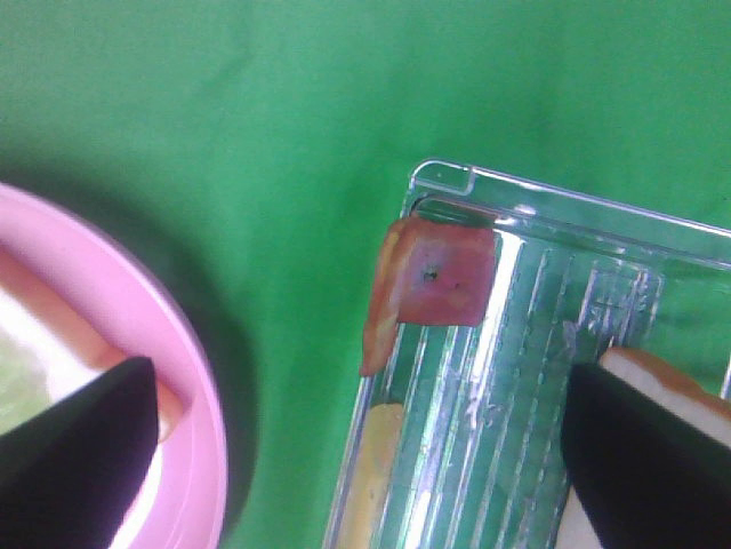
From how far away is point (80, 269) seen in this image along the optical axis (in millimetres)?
200

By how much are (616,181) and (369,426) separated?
14.2cm

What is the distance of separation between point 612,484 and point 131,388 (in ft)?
0.288

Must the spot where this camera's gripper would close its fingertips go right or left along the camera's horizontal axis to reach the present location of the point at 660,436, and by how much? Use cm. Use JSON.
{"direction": "right", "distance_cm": 4.6}

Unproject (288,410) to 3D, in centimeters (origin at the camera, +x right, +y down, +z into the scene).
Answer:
(-3.1, 6.2, 23.0)

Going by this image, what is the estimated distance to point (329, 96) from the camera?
0.215 metres

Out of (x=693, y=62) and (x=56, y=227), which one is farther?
(x=693, y=62)

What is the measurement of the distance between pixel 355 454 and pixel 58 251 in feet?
0.450

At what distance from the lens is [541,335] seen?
0.775ft

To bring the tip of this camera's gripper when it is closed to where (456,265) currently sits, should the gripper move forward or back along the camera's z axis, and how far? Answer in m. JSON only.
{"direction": "forward", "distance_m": 0.103}

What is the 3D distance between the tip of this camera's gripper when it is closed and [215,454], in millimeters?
112

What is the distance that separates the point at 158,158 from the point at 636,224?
19.0 centimetres

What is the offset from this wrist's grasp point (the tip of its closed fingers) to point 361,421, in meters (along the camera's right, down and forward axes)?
(-0.002, 0.037, 0.115)

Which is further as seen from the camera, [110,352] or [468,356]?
[468,356]

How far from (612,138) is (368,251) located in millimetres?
108

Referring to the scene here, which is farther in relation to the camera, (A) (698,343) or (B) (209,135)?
(A) (698,343)

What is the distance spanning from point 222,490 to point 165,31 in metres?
0.165

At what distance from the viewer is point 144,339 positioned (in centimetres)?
20.5

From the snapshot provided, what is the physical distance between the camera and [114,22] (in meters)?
0.203

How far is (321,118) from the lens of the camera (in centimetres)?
21.6

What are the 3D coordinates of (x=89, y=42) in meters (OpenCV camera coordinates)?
(-0.097, -0.074, 0.203)

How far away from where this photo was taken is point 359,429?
0.773 ft

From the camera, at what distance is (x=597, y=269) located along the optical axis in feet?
0.773

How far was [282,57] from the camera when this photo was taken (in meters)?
0.211

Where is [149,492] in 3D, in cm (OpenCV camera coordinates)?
(-8.3, 9.1, 22.2)
